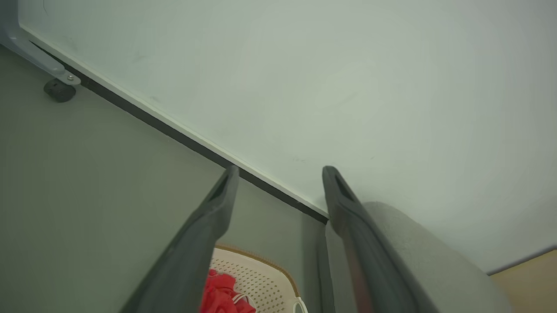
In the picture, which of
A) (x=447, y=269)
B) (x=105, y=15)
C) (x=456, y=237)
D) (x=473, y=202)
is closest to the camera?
(x=105, y=15)

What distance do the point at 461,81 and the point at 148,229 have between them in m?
0.923

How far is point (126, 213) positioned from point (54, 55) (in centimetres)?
48.0

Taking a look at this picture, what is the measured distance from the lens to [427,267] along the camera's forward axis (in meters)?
0.542

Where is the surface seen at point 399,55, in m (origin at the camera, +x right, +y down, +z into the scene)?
(0.315, -0.292, 0.541)

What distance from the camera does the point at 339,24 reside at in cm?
50.2

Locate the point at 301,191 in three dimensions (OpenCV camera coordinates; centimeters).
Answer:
(8.6, 10.1, 83.5)

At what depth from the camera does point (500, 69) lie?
544 mm

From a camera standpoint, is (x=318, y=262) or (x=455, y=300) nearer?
(x=455, y=300)

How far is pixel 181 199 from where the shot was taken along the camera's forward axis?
591 millimetres

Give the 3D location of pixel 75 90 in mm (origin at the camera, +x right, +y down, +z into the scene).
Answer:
(-542, -201, 525)

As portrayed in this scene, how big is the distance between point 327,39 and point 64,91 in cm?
67.6

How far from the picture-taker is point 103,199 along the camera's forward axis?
0.458 metres

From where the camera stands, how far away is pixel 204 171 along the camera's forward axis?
2.314 feet

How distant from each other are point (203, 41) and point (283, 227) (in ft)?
2.125

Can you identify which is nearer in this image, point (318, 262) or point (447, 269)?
point (447, 269)

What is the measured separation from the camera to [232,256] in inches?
18.00

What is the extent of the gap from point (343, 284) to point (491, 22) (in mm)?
786

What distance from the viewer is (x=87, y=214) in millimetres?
422

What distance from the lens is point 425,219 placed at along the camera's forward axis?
3.052ft

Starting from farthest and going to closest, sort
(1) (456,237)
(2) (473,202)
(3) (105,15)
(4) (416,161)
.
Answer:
(1) (456,237) → (2) (473,202) → (4) (416,161) → (3) (105,15)

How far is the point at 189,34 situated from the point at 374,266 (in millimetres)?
633

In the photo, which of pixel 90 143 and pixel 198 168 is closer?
pixel 90 143
